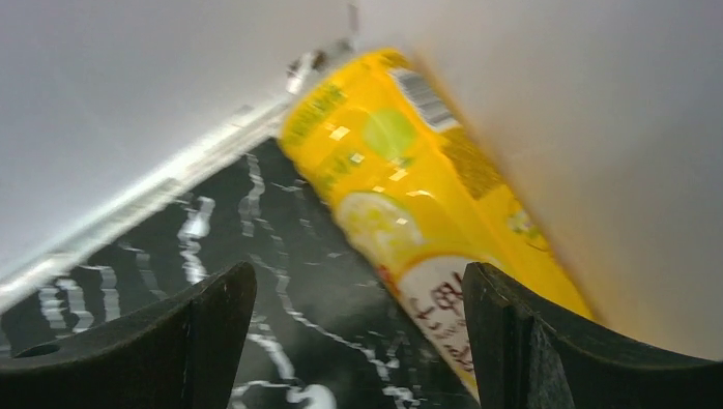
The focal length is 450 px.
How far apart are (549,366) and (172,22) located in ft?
0.588

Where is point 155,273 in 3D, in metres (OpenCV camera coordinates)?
(-0.095, 0.032, 0.211)

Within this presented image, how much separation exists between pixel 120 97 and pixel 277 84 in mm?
74

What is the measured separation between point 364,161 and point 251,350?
0.097 meters

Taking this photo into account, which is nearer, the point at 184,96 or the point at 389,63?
the point at 389,63

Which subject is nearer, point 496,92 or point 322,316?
point 496,92

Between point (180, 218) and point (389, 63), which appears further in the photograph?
point (180, 218)

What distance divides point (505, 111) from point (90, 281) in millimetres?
198

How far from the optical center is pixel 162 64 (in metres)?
0.194

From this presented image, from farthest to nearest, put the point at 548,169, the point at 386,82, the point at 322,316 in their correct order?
the point at 322,316, the point at 386,82, the point at 548,169

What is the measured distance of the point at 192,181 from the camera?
0.226 meters

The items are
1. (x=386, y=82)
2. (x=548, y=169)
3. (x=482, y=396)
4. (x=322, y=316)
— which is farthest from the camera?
(x=322, y=316)

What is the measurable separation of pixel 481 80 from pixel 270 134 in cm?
11.3

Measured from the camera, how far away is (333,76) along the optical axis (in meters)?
0.183

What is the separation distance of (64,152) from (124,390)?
166 millimetres

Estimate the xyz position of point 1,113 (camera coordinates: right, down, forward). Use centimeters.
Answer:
(-13.4, -3.4, 17.3)

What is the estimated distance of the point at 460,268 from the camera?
16.4 centimetres

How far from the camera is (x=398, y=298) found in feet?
0.631

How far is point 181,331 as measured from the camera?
0.095m

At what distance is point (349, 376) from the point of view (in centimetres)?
19.2

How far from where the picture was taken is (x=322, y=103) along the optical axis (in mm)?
184

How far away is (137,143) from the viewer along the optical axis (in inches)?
8.59

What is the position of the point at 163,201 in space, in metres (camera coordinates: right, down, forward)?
(-0.096, -0.001, 0.223)
